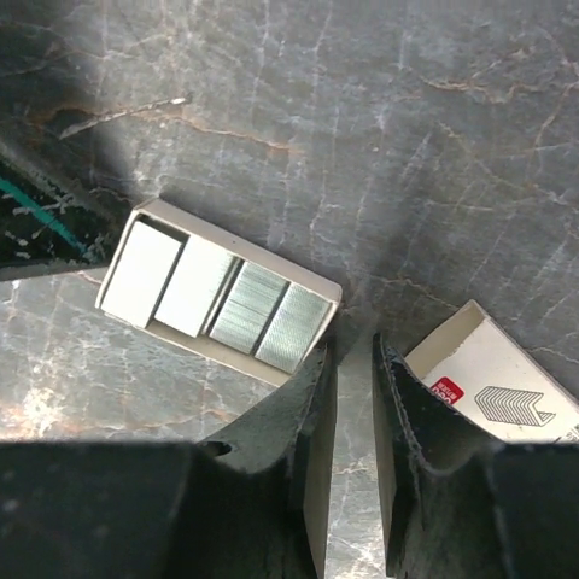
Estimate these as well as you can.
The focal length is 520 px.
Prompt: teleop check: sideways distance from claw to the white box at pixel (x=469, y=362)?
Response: 3 cm to the right to line up with the white box at pixel (x=469, y=362).

